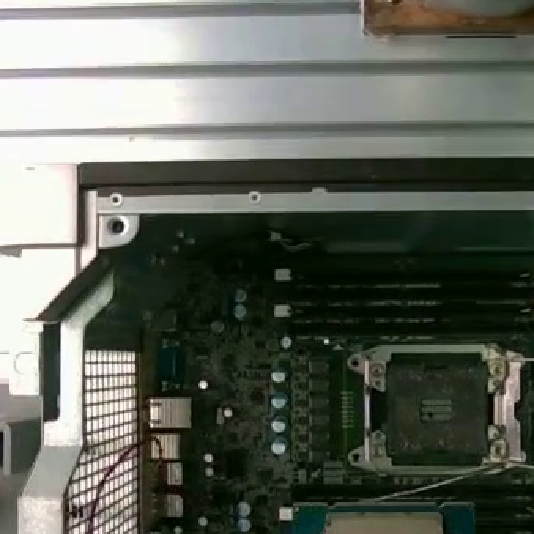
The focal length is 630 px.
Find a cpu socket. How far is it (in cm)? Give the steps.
Pixel: (438, 402)
Endpoints: (363, 410), (515, 410)
Apparent span = 515 - 363 = 152 px
Actual span ≈ 8.7 cm
Distance from the camera = focal length × actual span / apparent span = 630 × 8.7 / 152 = 36.1 cm
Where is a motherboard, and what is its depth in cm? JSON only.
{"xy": [504, 383], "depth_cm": 35.8}
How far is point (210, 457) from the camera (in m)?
0.355
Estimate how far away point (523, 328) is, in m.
0.363
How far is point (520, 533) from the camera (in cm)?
35.7
